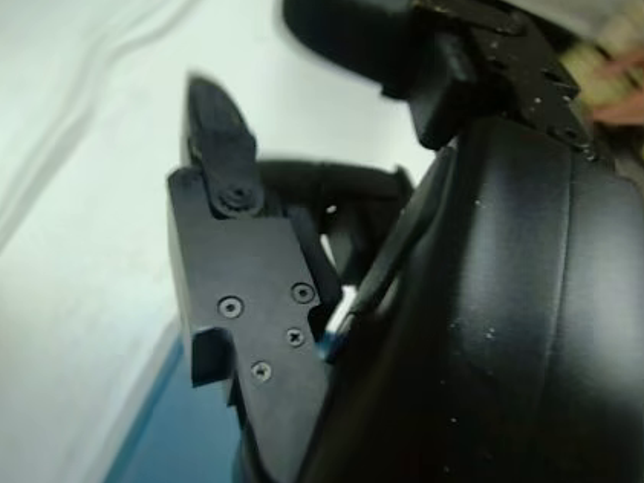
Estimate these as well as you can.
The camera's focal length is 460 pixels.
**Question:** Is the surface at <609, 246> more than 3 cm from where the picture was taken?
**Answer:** Yes.

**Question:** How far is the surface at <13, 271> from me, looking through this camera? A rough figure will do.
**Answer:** 21 cm.

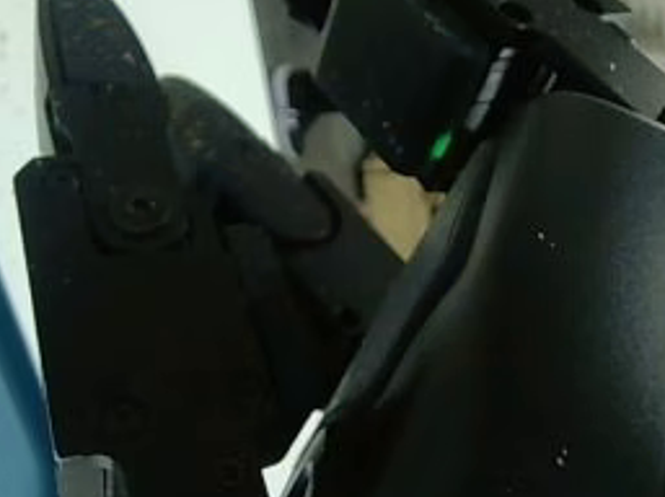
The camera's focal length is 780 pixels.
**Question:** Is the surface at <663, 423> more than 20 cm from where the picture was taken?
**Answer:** No.

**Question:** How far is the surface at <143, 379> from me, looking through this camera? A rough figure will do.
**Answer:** 7 cm.

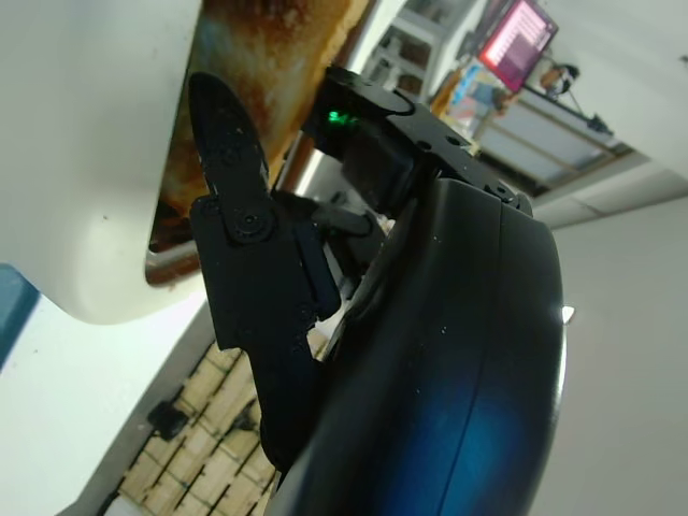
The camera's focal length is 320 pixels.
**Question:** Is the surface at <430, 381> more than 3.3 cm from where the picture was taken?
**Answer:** Yes.

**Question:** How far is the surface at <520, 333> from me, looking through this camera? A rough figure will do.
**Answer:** 6 cm.

